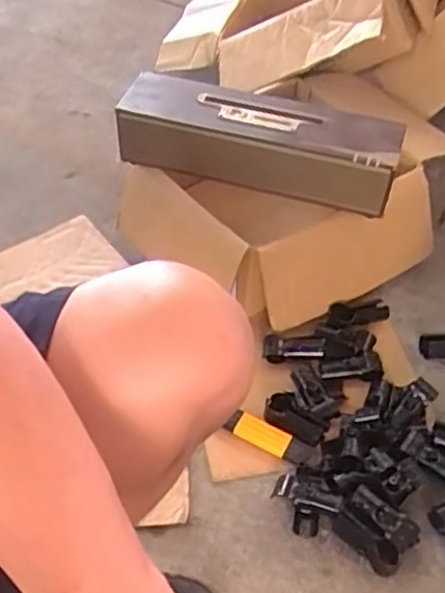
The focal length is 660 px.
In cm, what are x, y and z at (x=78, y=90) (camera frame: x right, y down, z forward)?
(-30.3, -43.0, 141.2)

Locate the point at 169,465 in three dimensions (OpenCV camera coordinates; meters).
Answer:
(-0.035, 0.110, 0.426)

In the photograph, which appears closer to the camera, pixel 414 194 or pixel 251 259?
pixel 251 259

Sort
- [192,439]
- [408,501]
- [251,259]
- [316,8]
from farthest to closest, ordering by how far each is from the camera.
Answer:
[316,8] > [251,259] > [408,501] > [192,439]

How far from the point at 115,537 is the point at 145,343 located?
117mm

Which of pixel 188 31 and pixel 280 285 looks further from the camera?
pixel 188 31

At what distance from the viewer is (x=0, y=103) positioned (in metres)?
1.392

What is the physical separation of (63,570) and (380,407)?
1.926 feet

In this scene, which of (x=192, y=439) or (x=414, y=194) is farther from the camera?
(x=414, y=194)

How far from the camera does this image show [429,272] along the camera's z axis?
3.584 ft

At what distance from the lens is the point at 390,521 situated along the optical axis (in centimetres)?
72.3

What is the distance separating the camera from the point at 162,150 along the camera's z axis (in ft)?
3.150

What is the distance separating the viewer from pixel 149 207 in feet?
3.313

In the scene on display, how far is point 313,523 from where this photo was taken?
2.454ft

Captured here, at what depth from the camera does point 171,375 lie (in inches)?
15.31

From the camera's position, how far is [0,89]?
1.424 meters

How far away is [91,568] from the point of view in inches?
11.66

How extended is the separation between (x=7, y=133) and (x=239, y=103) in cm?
57.6

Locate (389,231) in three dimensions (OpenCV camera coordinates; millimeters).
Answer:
(239, -93, 961)

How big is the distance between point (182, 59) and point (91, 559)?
4.261ft

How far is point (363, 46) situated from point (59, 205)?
1.871ft

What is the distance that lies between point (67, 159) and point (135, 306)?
0.917 m

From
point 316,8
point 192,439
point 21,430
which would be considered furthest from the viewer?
point 316,8
